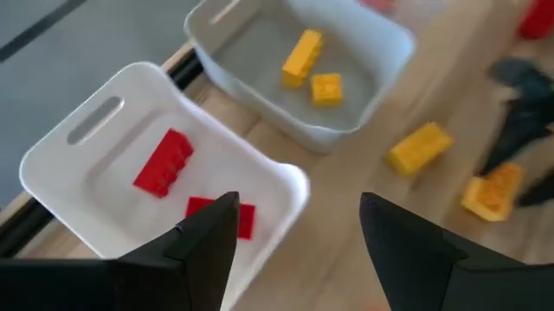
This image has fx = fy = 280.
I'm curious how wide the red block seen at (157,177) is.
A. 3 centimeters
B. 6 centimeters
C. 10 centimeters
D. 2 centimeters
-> A
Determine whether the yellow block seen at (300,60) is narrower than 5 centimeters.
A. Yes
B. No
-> A
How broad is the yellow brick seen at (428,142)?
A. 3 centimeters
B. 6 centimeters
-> A
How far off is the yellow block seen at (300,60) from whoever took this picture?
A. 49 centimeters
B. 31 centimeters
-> B
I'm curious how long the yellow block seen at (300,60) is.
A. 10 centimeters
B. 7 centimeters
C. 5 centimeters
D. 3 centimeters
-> B
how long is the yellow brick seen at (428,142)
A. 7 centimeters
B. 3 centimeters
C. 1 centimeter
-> A
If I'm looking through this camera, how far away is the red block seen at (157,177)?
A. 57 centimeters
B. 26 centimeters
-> B
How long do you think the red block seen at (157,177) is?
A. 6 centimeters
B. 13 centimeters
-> A
